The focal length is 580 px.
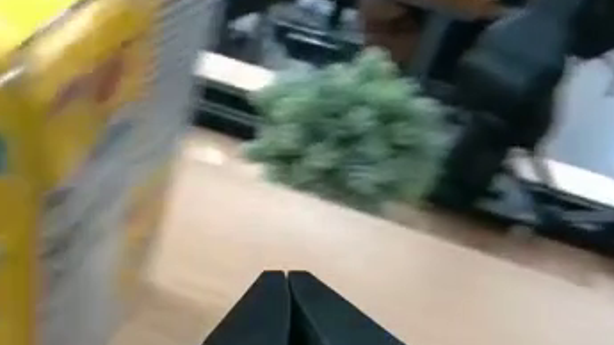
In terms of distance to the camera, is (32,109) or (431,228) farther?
(431,228)

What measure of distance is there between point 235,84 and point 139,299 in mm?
506

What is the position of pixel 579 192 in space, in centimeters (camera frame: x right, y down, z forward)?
(29.6, 2.4, 66.9)

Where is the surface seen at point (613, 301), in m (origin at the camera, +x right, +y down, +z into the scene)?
(0.142, 0.061, 0.284)

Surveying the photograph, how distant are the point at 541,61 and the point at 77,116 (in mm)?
477

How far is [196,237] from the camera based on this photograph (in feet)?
0.76

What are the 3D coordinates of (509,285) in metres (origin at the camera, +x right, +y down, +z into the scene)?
(0.090, 0.051, 0.269)

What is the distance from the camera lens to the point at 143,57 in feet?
0.35

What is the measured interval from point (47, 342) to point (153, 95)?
0.06 metres

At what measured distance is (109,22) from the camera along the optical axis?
9.1 centimetres

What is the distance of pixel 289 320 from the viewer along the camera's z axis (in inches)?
3.24

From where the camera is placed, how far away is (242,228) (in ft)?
0.81

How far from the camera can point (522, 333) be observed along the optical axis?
0.24m

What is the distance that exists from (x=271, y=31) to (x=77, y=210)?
2571 mm

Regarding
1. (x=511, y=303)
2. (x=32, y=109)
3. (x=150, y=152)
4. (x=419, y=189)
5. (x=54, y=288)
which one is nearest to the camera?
(x=32, y=109)

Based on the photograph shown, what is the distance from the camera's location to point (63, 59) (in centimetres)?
7.7

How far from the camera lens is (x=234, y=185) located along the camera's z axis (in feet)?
0.89

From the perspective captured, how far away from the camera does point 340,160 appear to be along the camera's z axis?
0.42 m

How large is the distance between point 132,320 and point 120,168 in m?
0.09

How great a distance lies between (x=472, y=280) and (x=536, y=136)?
0.33 metres

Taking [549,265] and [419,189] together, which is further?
[549,265]

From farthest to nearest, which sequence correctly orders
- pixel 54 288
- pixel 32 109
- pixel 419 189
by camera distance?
pixel 419 189
pixel 54 288
pixel 32 109

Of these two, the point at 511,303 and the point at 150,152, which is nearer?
the point at 150,152
